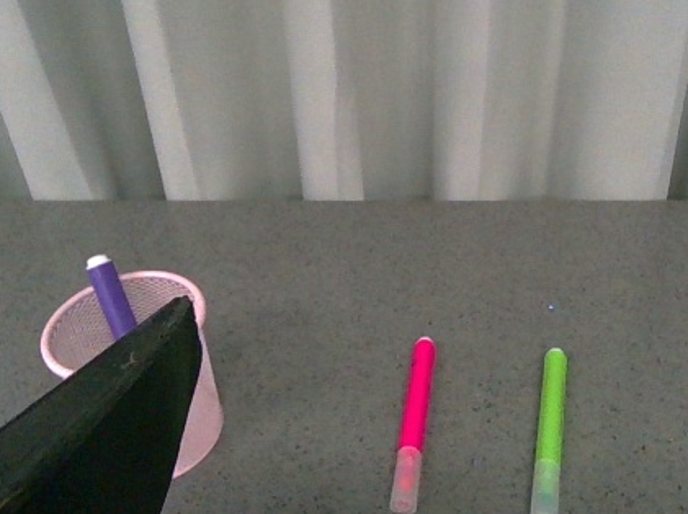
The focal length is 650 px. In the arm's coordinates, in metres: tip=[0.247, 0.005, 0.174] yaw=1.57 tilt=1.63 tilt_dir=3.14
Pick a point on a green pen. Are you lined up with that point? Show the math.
Green pen: at (553, 394)
Spot straight below the gripper: below the picture
Gap right in the picture ~ 0.084 m
Gap up in the picture ~ 0.240 m
Picture right, in the arm's axes = (cos(yaw), sin(yaw)) = (cos(1.57), sin(1.57)) = (0.001, 1.000)
Picture up, in the arm's axes = (-sin(yaw), cos(yaw)) = (-1.000, 0.001)
Move = gap right * picture right + gap up * picture up = 0.084 * (0.001, 1.000) + 0.240 * (-1.000, 0.001) = (-0.240, 0.084) m
Goal = tip + move = (0.247, 0.005) + (-0.240, 0.084) = (0.007, 0.089) m
Distance to move = sqrt((-0.240)**2 + 0.084**2) = 0.254 m
Lined up (within 0.02 m)? 0.254 >= 0.02, so no
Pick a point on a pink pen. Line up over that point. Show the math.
Pink pen: at (419, 398)
Spot straight below the gripper: below the picture
Gap right in the picture ~ -0.005 m
Gap up in the picture ~ 0.237 m
Picture right, in the arm's axes = (cos(yaw), sin(yaw)) = (cos(1.57), sin(1.57)) = (0.001, 1.000)
Picture up, in the arm's axes = (-sin(yaw), cos(yaw)) = (-1.000, 0.001)
Move = gap right * picture right + gap up * picture up = -0.005 * (0.001, 1.000) + 0.237 * (-1.000, 0.001) = (-0.237, -0.005) m
Goal = tip + move = (0.247, 0.005) + (-0.237, -0.005) = (0.010, 0.000) m
Distance to move = sqrt((-0.237)**2 + (-0.005)**2) = 0.237 m
Already lined up (within 0.02 m)? 0.237 >= 0.02, so no
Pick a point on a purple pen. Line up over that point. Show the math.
Purple pen: at (102, 273)
Spot straight below the gripper: below the picture
Gap right in the picture ~ -0.164 m
Gap up in the picture ~ 0.189 m
Picture right, in the arm's axes = (cos(yaw), sin(yaw)) = (cos(1.57), sin(1.57)) = (0.001, 1.000)
Picture up, in the arm's axes = (-sin(yaw), cos(yaw)) = (-1.000, 0.001)
Move = gap right * picture right + gap up * picture up = -0.164 * (0.001, 1.000) + 0.189 * (-1.000, 0.001) = (-0.189, -0.164) m
Goal = tip + move = (0.247, 0.005) + (-0.189, -0.164) = (0.058, -0.159) m
Distance to move = sqrt((-0.189)**2 + (-0.164)**2) = 0.250 m
Already lined up (within 0.02 m)? 0.250 >= 0.02, so no
